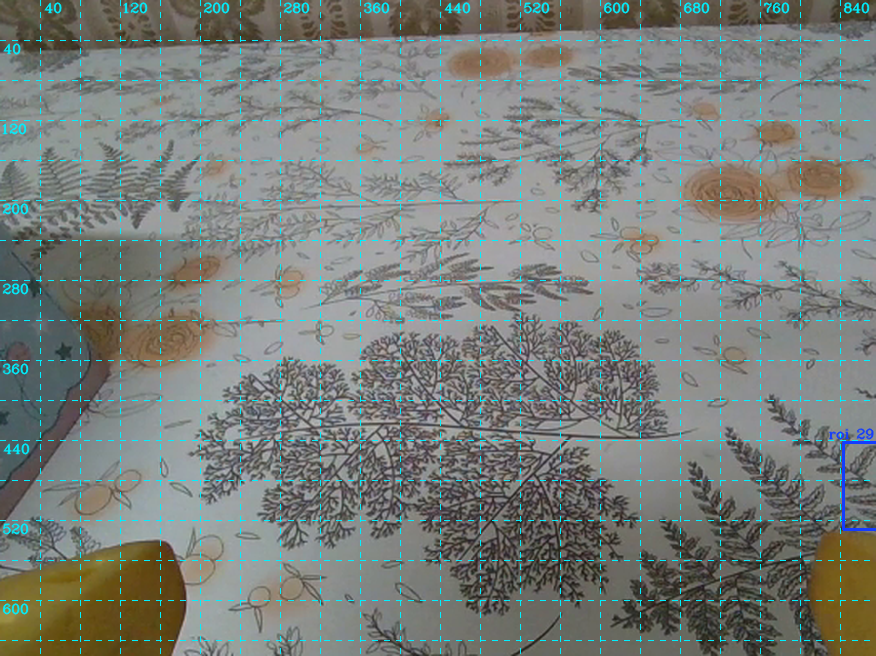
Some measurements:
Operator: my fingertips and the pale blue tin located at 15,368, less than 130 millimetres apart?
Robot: No.
